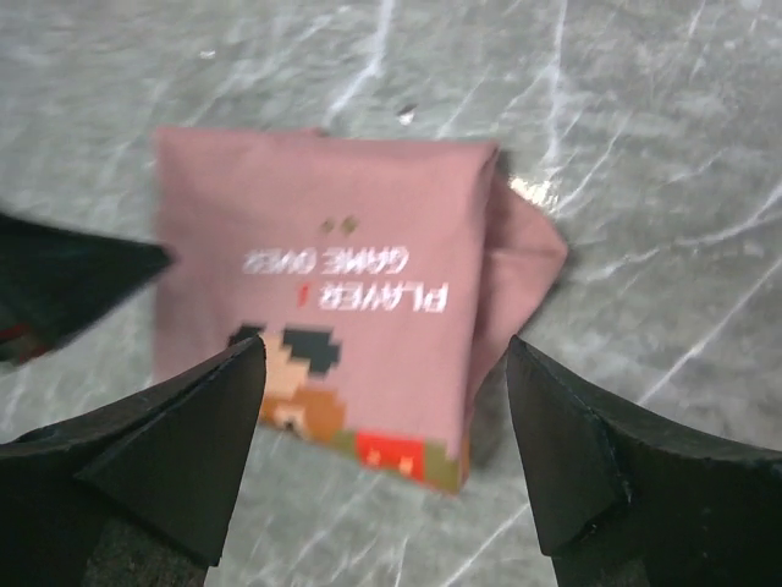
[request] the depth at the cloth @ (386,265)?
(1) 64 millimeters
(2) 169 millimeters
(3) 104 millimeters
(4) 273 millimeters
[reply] (4)
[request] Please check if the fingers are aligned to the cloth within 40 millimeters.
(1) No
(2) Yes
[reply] (1)
